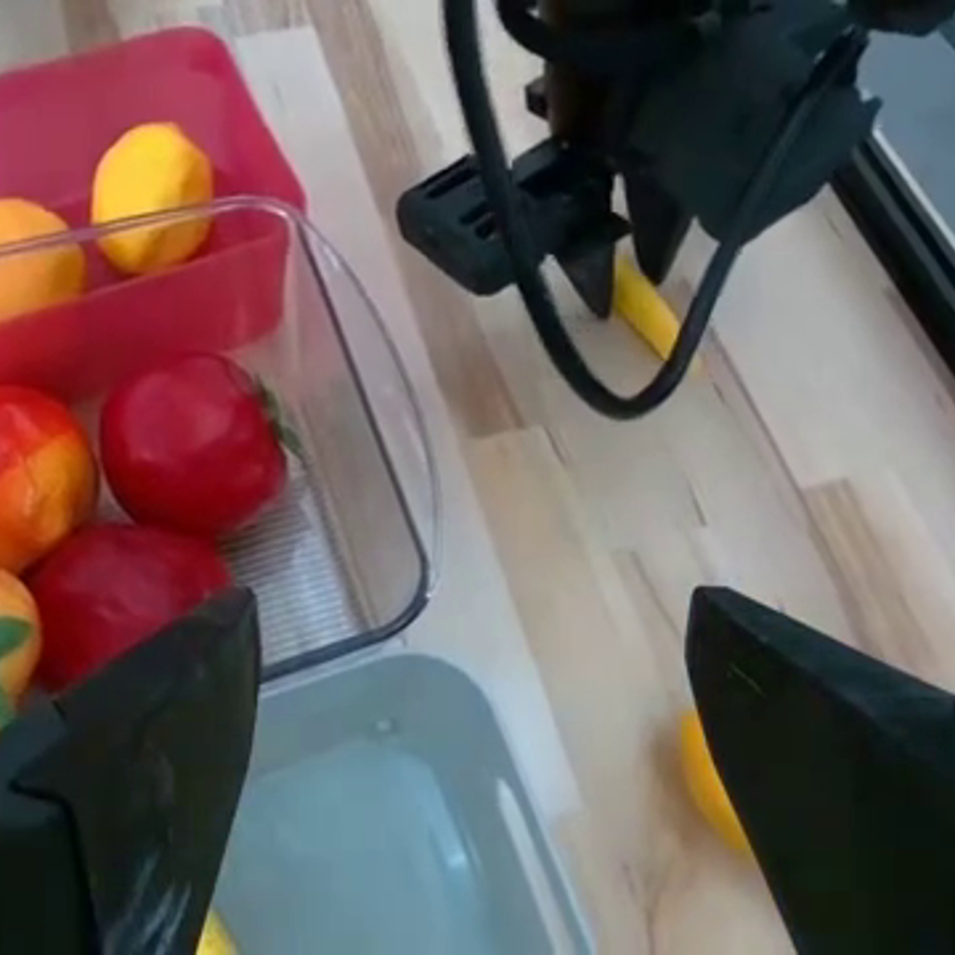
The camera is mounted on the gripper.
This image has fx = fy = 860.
Q1. How far should the end effector advance along its axis to be level with the orange fruit located at (9, 287)? A rough figure will do. Use a full sentence.
A1. To be level with the orange fruit located at (9, 287), the gripper must still advance 23 cm.

Q2. How far should the end effector advance along its axis to be level with the yellow lemon located at (152, 171)? A rough figure will do. Use a full sentence.
A2. To be level with the yellow lemon located at (152, 171), the gripper must still advance 28 cm.

Q3. To center the yellow lemon located at (152, 171) on the gripper's axis, what sideways and vertical motion is required? A rough figure will do. Use a full sentence.
A3. To aim the arm at the yellow lemon located at (152, 171), jog it 11 cm to the left and 5 cm up.

Q4. What direction, left or right, puts the gripper in line with the orange fruit located at (9, 287)? Use a full sentence.
A4. Relative to the gripper, the orange fruit located at (9, 287) is on the left.

